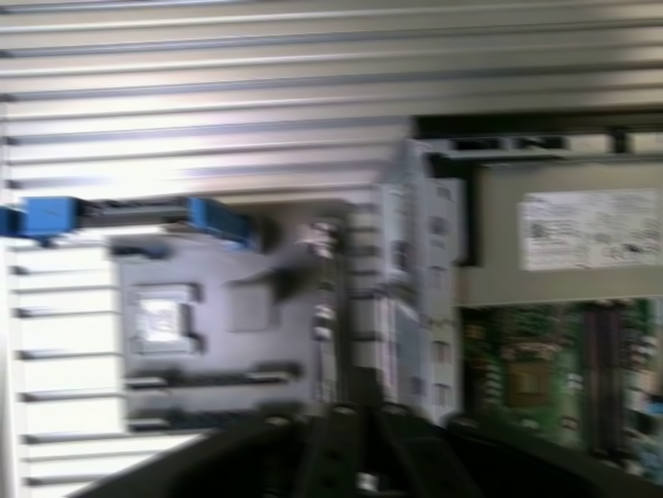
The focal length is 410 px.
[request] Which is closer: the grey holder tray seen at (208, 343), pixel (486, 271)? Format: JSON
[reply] {"estimate": "pixel (486, 271)"}
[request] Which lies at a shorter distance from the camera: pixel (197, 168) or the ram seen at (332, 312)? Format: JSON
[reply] {"estimate": "ram seen at (332, 312)"}
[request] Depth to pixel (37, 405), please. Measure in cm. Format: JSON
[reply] {"estimate_cm": 37.8}
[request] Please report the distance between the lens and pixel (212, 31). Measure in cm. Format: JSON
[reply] {"estimate_cm": 37.5}
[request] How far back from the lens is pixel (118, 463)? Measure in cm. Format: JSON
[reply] {"estimate_cm": 38.0}
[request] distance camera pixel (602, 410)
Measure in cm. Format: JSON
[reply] {"estimate_cm": 36.6}
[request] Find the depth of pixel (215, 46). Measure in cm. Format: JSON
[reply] {"estimate_cm": 37.5}
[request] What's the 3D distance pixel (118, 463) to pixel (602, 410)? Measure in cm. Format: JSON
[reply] {"estimate_cm": 44.9}
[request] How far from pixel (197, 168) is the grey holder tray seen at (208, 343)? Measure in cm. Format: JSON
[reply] {"estimate_cm": 16.0}
